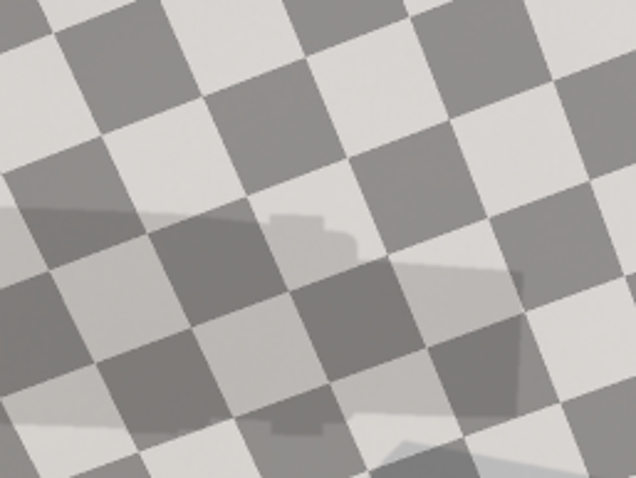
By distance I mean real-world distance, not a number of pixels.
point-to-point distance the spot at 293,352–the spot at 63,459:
30 mm.
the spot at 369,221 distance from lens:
184 mm.
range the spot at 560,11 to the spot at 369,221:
31 mm.
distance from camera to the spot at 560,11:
175 mm.
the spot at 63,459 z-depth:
195 mm.
